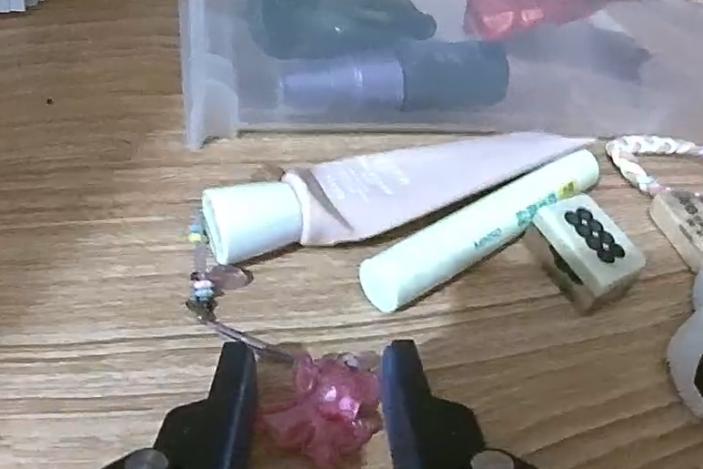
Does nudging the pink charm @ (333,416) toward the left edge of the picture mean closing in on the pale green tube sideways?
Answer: no
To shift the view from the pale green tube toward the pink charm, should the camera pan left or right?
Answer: left
